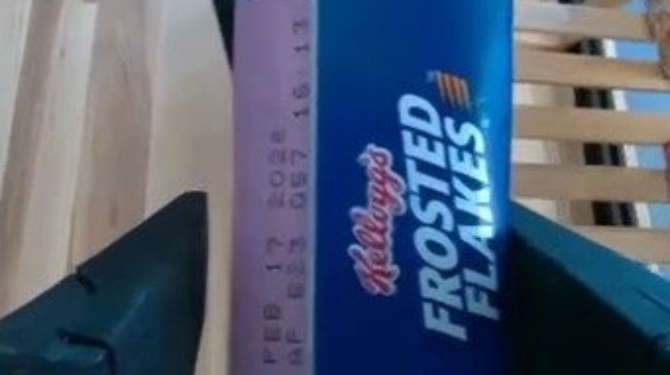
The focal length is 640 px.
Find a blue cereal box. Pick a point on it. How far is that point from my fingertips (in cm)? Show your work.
Where the fingertips would meet: at (347, 215), depth ≈ 10.9 cm
Blue cereal box: at (372, 28), depth ≈ 8.6 cm
Forward = object depth − fingertip depth = 8.6 − 10.9 = -2.3 cm
Right of the fingertips ≈ 0.1 cm
Down from the fingertips ≈ -2.9 cm
Distance = √(forward² + right² + down²) = √((-2.3)² + 0.1² + (-2.9)²) = 3.7 cm
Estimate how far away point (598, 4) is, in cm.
31.5
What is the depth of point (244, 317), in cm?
8.7
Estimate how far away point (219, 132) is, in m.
0.432
